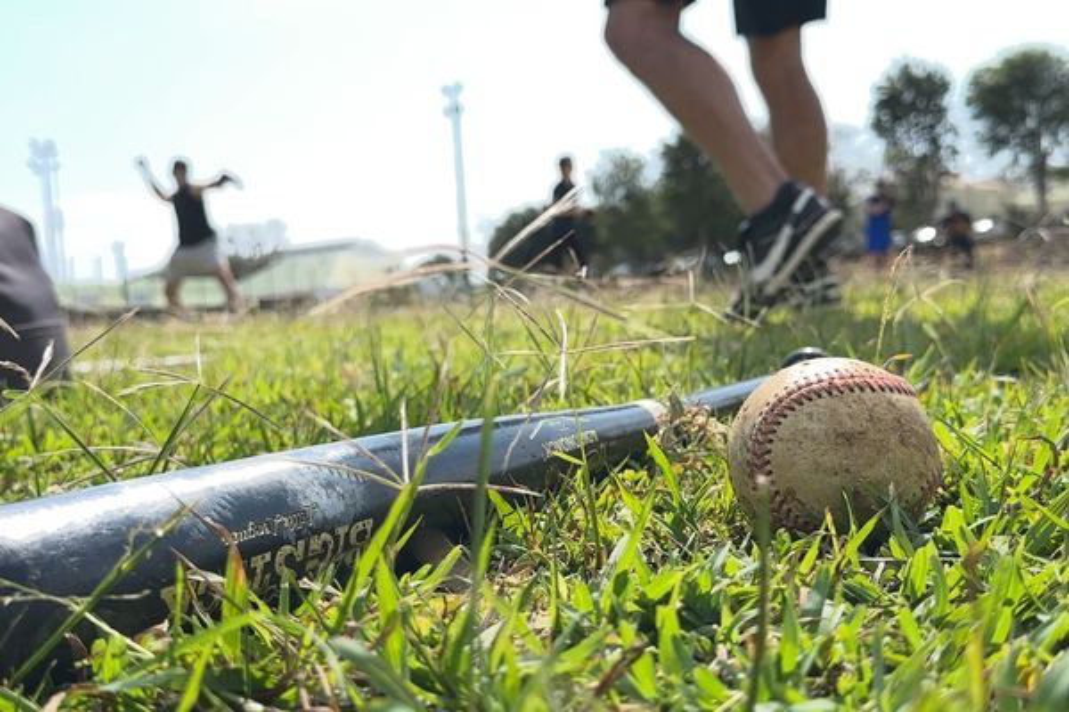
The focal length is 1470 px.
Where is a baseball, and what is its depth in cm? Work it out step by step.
Position in the image: (832, 445)
Endpoints: (727, 451), (934, 440)
Size in pixels = √((934 - 727)² + (451 - 440)²) = 207 px
Physical size ≈ 7.4 cm
Distance = focal length × physical size / size in pixels = 1470 × 7.4 / 207 = 52.6 cm
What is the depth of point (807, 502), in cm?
52.0
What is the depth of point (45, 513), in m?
0.480
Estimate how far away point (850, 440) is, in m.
0.522
